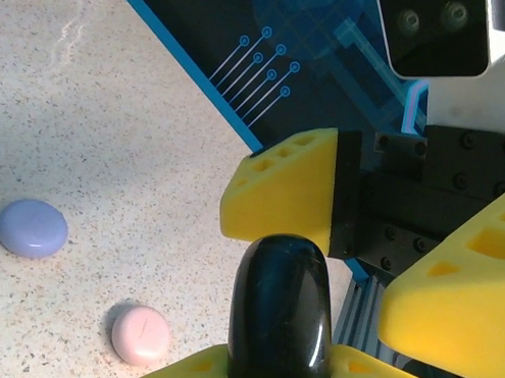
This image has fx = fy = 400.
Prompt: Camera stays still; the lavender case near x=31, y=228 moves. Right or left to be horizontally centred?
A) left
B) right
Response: B)

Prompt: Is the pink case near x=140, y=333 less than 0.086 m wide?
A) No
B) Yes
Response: B)

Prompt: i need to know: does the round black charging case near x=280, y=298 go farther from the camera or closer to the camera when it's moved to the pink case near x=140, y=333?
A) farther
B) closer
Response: A)

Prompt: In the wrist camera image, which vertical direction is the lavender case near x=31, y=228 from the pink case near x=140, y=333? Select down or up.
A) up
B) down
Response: A)

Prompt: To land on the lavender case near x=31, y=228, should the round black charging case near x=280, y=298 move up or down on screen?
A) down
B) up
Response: B)

